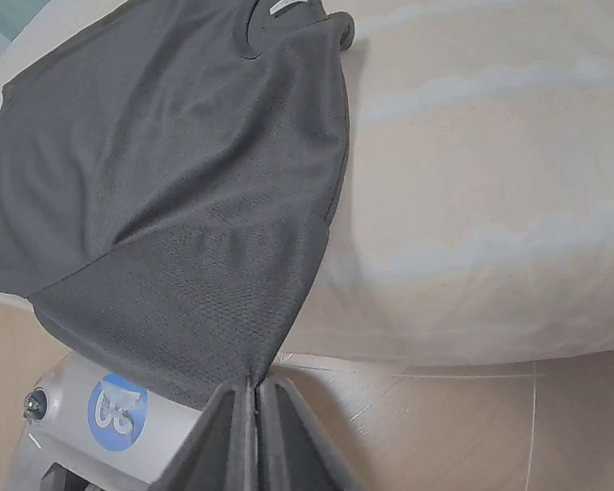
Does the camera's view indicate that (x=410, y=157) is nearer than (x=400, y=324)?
Yes

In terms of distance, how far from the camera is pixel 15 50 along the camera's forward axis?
0.635 metres

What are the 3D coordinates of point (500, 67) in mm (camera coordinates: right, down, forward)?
(101, -85, 140)

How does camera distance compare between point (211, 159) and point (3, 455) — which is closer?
point (211, 159)

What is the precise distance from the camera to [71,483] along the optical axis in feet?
1.074

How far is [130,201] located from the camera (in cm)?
17.0

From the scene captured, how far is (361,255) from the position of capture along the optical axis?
0.470ft

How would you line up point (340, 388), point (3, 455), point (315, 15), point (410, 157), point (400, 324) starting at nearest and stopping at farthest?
1. point (410, 157)
2. point (400, 324)
3. point (315, 15)
4. point (340, 388)
5. point (3, 455)

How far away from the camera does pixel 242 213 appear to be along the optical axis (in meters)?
0.143

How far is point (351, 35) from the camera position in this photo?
6.68 inches

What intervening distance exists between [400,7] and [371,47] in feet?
0.151

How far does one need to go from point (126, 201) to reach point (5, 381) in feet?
3.657

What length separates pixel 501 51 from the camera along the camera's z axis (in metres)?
0.144

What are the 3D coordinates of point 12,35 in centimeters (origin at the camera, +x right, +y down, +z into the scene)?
(-217.7, -157.5, 148.9)

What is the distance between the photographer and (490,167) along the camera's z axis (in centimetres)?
12.9

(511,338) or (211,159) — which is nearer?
(211,159)

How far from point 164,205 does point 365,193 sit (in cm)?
10.1

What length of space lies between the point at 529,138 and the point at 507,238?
4.5 centimetres

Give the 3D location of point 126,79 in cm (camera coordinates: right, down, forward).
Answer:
(-15.5, -14.5, 23.2)

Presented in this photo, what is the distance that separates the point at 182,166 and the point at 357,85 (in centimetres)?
10.5

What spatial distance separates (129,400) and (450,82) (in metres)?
0.407

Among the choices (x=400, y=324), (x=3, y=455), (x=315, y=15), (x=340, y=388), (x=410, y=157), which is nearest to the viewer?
(x=410, y=157)

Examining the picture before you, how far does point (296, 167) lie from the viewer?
147mm
